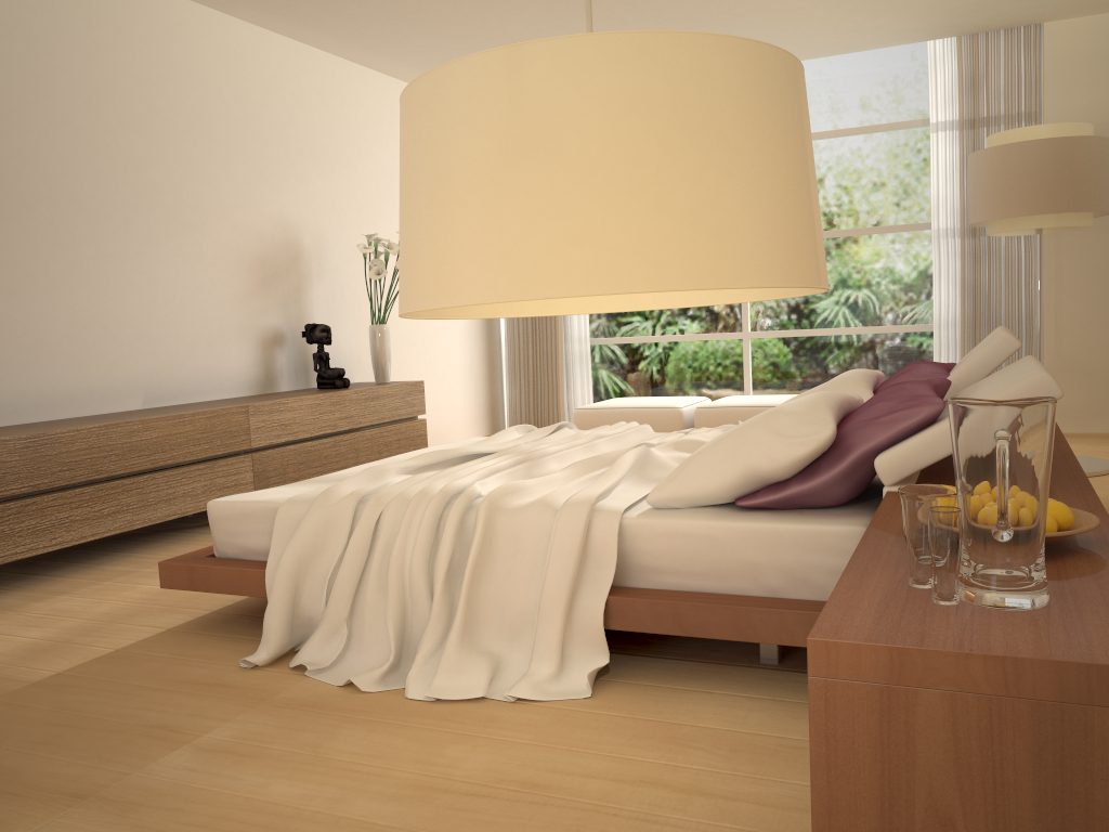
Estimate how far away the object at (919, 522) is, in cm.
179.2
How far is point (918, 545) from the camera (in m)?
1.627
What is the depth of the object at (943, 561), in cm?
155.5
